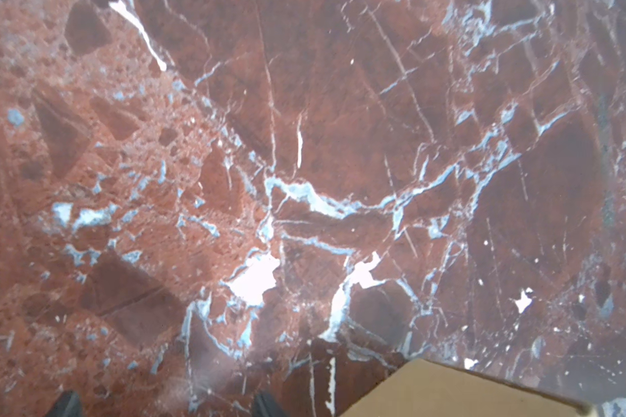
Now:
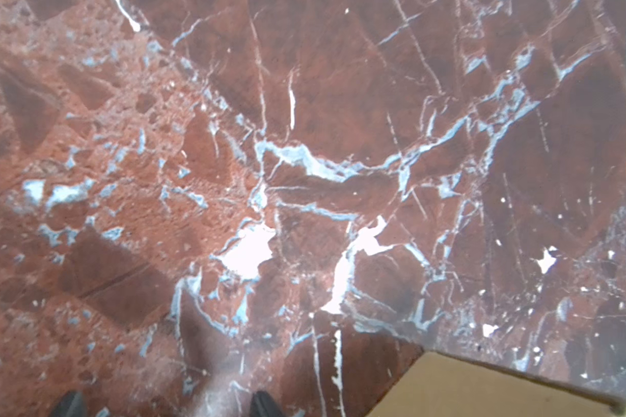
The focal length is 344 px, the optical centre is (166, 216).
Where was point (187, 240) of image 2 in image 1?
[199, 266]
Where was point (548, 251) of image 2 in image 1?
[525, 292]
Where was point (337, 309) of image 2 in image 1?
[333, 337]
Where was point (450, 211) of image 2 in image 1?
[438, 251]
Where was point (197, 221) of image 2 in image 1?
[209, 249]
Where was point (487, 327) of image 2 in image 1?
[468, 361]
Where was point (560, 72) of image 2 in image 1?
[540, 128]
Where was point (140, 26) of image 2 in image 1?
[166, 66]
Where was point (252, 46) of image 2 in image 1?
[266, 89]
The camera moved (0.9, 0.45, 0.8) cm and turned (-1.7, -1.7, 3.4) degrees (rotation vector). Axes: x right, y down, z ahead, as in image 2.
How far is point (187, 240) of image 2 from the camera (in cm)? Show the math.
Same point in image 1: (199, 266)
Lens distortion: small
With the camera's turn undone = (199, 266) rotated by (1.7, 1.7, -3.4) degrees = (212, 253)
Shift in x = 212 - 187 = 25 px
Pixels from centre = 212 - 166 = 46 px
Depth = (focal length · move right - pixels from centre · move ahead) / shift = (344 · 0.9 - 46 · 0.8) / 25 = (309.6 - 36.8) / 25 = 272.8 / 25 = 10.9 cm
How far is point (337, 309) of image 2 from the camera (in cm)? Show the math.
Same point in image 1: (333, 337)
Lens distortion: small, but non-square pixels can throw off triangulation
Depth by eye ≈ 12.6 cm
